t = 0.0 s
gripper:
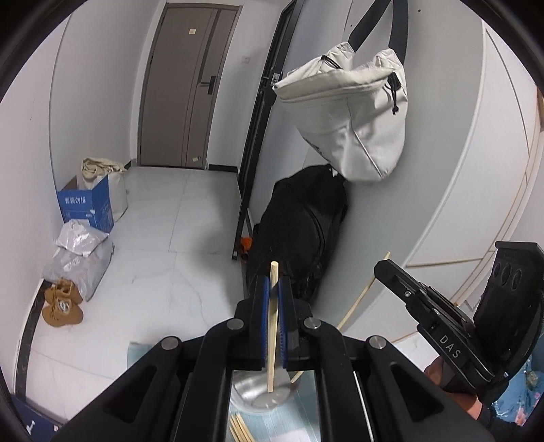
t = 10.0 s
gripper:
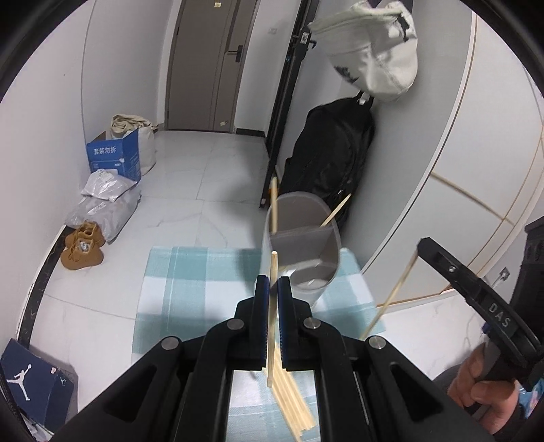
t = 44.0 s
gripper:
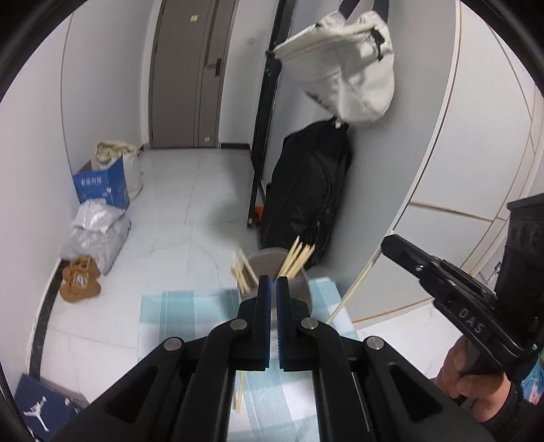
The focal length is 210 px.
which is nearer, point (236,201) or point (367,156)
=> point (367,156)
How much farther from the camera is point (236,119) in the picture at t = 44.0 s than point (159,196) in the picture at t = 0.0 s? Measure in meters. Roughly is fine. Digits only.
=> 0.50
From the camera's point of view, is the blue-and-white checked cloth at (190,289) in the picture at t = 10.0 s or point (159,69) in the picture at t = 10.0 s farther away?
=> point (159,69) in the picture at t = 10.0 s
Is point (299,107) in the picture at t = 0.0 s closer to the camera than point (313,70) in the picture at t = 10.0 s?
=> yes
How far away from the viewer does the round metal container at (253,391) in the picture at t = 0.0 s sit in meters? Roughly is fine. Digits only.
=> 0.24
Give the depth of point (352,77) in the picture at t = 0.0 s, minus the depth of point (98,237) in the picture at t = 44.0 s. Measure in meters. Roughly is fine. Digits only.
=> -0.61
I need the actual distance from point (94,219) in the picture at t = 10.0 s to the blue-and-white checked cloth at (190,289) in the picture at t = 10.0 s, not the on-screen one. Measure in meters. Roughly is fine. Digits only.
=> 0.83
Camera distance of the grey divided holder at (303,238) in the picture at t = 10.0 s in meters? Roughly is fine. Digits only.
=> 0.29
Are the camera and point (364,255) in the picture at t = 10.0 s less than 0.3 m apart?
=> no
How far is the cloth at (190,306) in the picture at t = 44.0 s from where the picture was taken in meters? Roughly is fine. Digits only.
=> 0.39
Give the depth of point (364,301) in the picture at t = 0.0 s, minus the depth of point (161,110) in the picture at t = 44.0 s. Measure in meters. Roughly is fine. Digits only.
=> -1.39
